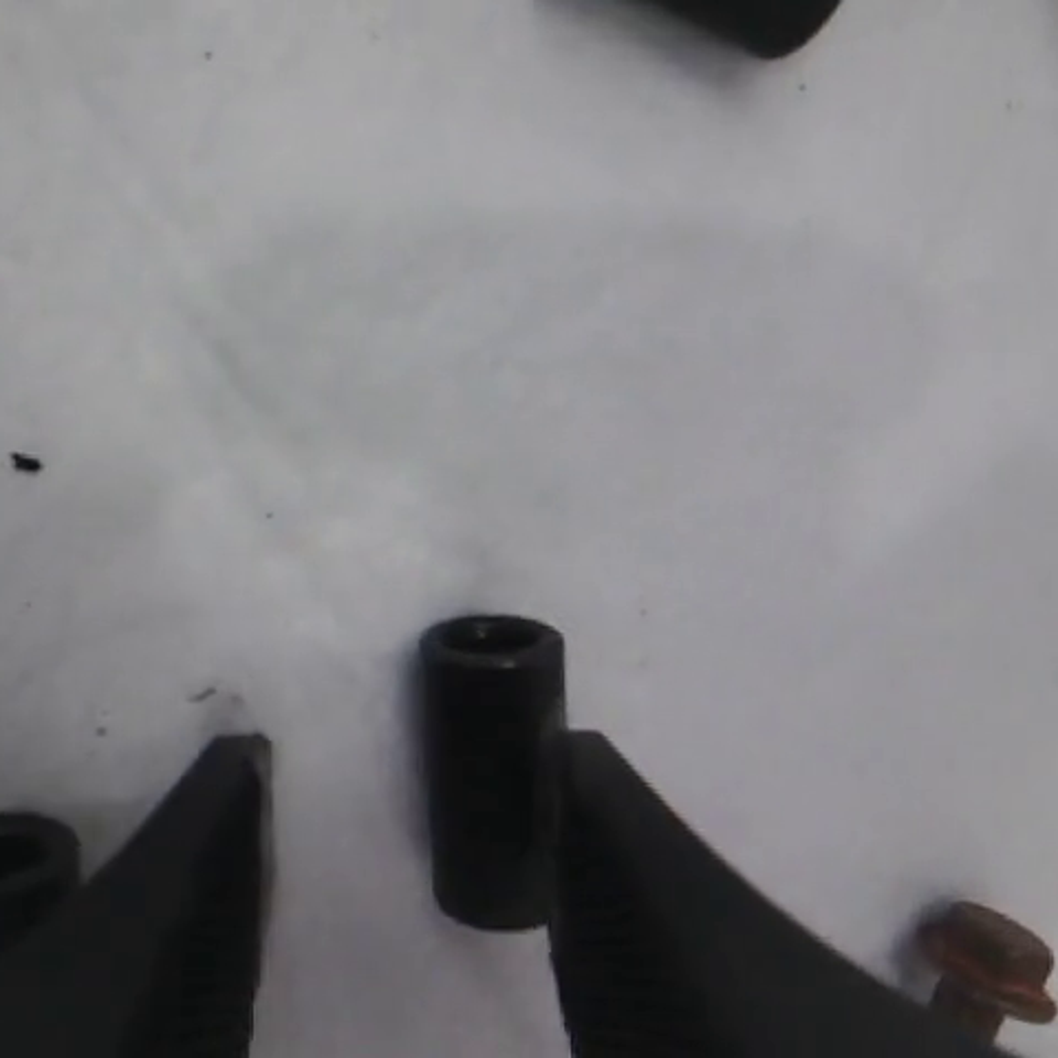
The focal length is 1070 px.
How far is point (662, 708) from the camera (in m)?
0.150
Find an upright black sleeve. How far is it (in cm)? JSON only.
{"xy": [492, 761], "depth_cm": 12.8}
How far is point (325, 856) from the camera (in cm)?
13.6
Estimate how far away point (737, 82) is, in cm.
13.3
